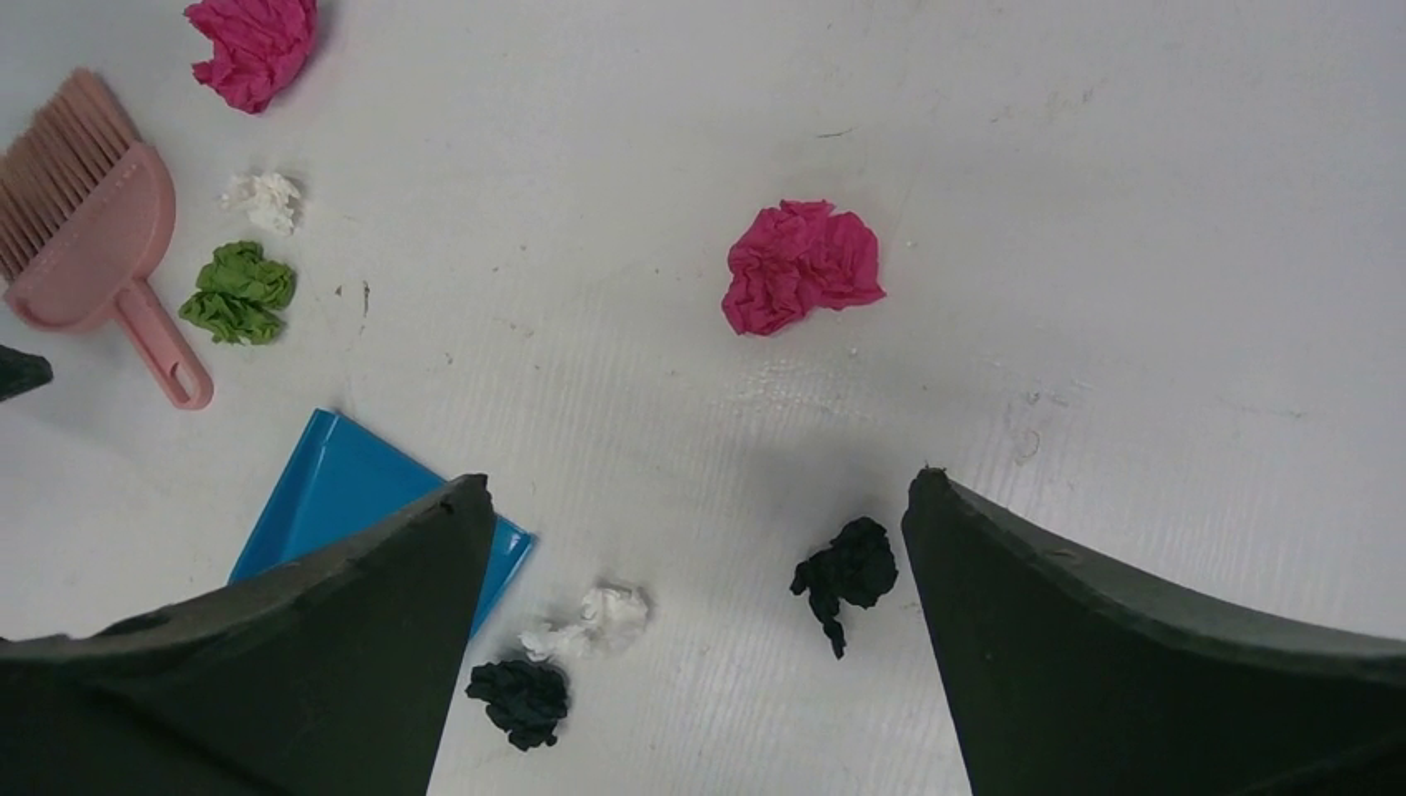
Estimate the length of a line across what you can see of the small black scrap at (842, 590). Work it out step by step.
True span ≈ 3.9 cm
Edges: (815, 614), (891, 551)
Span in pixels = √((891 - 815)² + (614 - 551)²) = 99 px
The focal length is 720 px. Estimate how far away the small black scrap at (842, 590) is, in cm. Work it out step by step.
Distance from the camera = focal length · true span / span in pixels = 720 · 3.9 / 99 = 28.4 cm
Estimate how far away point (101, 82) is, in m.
0.39
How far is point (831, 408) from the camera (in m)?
0.29
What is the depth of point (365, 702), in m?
0.09
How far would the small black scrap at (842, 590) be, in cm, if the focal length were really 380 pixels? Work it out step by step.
Distance from the camera = focal length · true span / span in pixels = 380 · 3.9 / 99 = 15.0 cm
